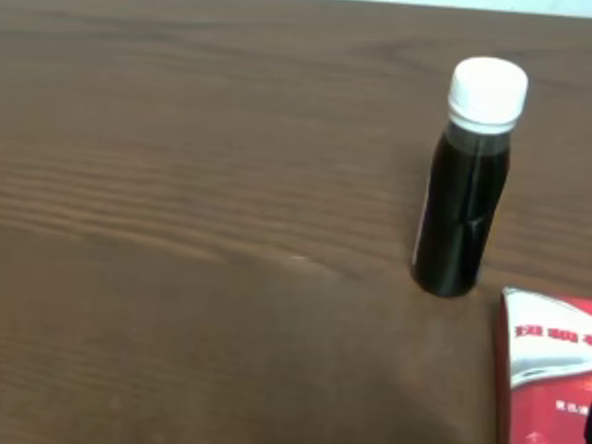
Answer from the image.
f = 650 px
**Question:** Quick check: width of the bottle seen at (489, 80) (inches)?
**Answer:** 1.2 inches

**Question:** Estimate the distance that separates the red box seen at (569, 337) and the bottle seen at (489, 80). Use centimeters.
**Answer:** 10.7 centimeters

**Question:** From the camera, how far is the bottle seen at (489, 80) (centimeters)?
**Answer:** 25.3 centimeters

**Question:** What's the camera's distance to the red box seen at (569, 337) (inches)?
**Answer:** 10.1 inches

